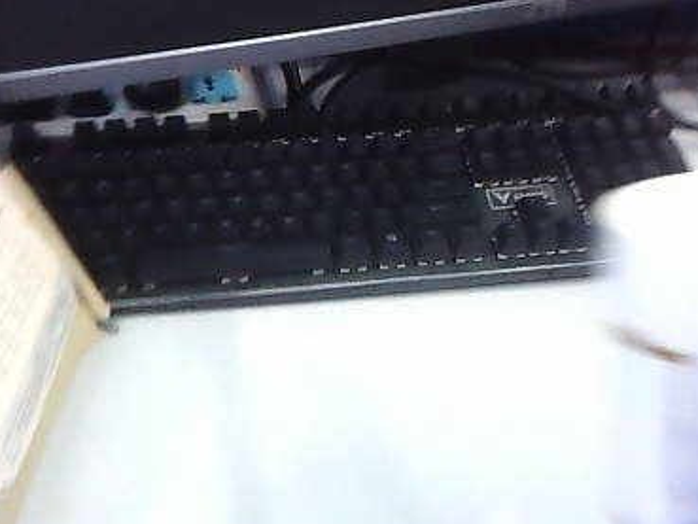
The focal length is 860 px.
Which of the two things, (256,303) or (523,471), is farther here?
(256,303)

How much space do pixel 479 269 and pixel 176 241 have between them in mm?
184

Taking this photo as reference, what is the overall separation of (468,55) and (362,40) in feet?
0.624

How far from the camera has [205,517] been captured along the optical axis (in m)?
0.429

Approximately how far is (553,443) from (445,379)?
2.69 inches

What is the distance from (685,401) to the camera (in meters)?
0.228

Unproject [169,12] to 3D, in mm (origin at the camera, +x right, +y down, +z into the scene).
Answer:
(-89, -124, 426)

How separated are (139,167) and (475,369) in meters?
0.241

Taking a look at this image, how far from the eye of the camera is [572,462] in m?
0.479

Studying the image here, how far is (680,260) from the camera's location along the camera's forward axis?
8.63 inches

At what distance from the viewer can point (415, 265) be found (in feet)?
1.725

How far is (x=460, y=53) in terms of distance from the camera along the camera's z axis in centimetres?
65.2

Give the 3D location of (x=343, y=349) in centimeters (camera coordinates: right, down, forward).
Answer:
(-0.3, 5.2, 51.1)

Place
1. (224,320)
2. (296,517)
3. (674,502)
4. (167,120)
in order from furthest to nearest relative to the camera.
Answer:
(167,120), (224,320), (296,517), (674,502)

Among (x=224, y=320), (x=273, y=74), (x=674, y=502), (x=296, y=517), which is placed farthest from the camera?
(x=273, y=74)

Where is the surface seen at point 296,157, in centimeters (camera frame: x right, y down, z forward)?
(-3.4, -6.6, 54.9)

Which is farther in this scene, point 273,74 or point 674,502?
point 273,74

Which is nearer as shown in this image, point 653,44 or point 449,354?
point 449,354

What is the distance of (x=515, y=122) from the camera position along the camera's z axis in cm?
59.0

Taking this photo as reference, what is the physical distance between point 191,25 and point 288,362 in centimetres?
19.5

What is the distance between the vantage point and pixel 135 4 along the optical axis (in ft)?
1.366

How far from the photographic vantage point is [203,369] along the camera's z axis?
48.9cm

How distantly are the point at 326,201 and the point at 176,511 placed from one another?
208 mm
